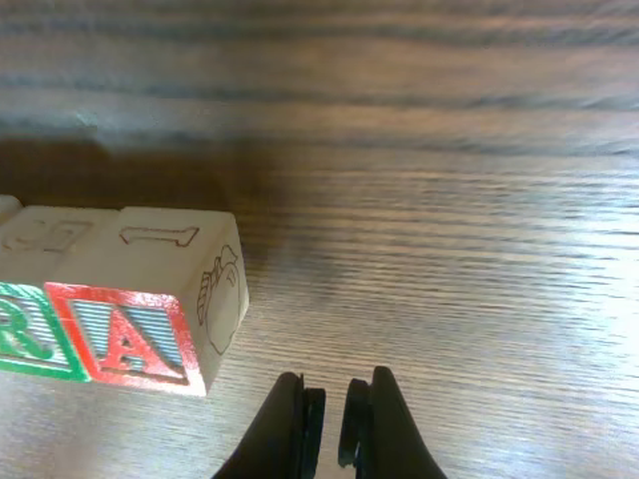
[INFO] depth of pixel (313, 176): 0.094 m
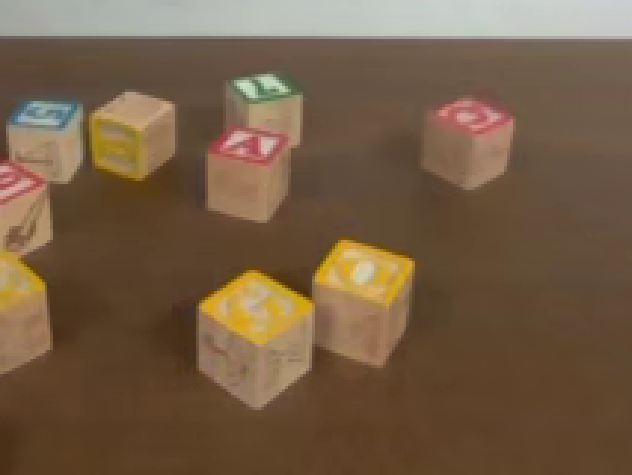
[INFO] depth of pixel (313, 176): 0.483 m
